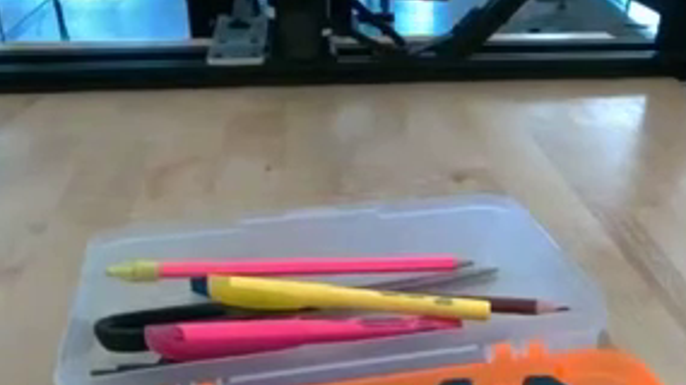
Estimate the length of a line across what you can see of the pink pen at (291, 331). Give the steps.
Physical size ≈ 12.9 cm
Edge pixels: (148, 345), (445, 318)
Size in pixels = √((445 − 148)² + (345 − 318)²) = 298 px
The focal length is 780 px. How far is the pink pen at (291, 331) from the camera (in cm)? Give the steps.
Depth = focal length × physical size ÷ size in pixels = 780 × 12.9 ÷ 298 = 33.8 cm
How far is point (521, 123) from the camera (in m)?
0.635
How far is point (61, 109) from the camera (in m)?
0.652
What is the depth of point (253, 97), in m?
0.685
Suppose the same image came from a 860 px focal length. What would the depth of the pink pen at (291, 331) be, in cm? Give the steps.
Depth = focal length × physical size ÷ size in pixels = 860 × 12.9 ÷ 298 = 37.2 cm
